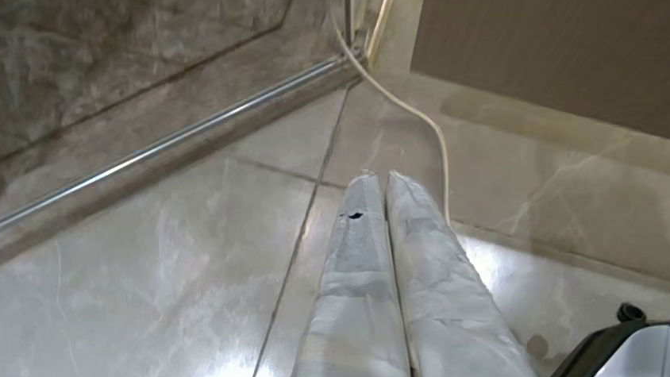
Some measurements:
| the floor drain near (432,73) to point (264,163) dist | not in this picture |
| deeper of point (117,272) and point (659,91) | point (117,272) |
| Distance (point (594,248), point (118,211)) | 60.5 cm |
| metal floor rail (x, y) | (148,151) |
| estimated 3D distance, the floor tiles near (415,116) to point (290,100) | 16.9 cm |
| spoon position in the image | no spoon in view |
